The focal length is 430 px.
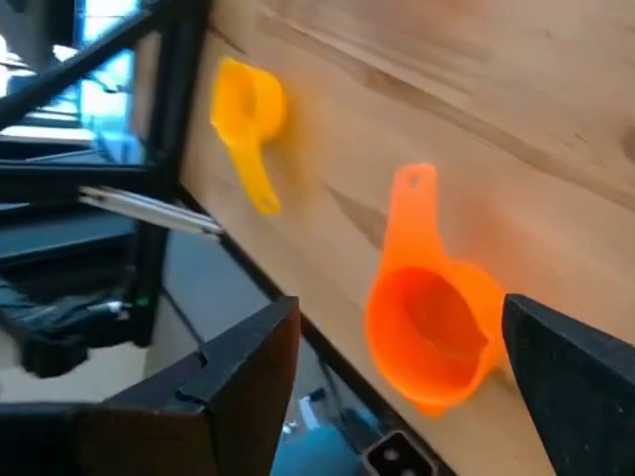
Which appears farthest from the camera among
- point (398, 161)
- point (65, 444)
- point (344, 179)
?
point (344, 179)

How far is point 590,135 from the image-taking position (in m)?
0.22

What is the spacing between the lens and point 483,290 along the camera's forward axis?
0.795 ft

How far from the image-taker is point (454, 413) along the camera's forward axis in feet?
0.99

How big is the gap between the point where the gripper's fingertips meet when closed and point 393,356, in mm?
183

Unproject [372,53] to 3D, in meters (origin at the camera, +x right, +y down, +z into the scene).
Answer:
(0.042, -0.140, 0.323)

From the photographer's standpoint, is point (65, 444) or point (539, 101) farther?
point (539, 101)

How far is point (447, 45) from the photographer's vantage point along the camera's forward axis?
0.903 ft

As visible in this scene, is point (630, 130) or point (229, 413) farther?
point (630, 130)

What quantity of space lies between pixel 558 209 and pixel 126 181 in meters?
0.47

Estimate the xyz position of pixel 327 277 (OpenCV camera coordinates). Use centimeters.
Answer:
(1.0, 3.5, 38.6)

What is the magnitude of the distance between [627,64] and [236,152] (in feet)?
0.99

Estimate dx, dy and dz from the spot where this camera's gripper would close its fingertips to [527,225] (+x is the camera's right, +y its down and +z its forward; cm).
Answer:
(10.5, -2.7, 14.1)

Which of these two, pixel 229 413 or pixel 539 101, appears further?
pixel 539 101

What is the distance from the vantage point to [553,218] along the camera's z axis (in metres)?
0.24

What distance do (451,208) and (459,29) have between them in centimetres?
11.6

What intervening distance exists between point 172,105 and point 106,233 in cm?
261.4

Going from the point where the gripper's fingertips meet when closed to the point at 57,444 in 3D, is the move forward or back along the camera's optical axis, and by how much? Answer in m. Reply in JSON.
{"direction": "back", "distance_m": 0.070}

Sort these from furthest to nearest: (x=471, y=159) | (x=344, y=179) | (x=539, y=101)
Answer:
1. (x=344, y=179)
2. (x=471, y=159)
3. (x=539, y=101)

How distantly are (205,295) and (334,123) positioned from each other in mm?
302

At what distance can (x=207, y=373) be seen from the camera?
0.07m

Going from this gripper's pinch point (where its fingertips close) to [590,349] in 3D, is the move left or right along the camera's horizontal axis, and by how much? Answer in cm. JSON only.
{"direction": "right", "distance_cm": 2.5}

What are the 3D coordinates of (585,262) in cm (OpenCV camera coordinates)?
(15.1, 1.4, 22.5)

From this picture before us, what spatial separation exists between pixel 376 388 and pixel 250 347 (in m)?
0.30

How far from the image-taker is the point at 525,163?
245 millimetres

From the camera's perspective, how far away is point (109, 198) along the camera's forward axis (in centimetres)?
51.2

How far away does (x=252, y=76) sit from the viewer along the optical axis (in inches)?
14.90
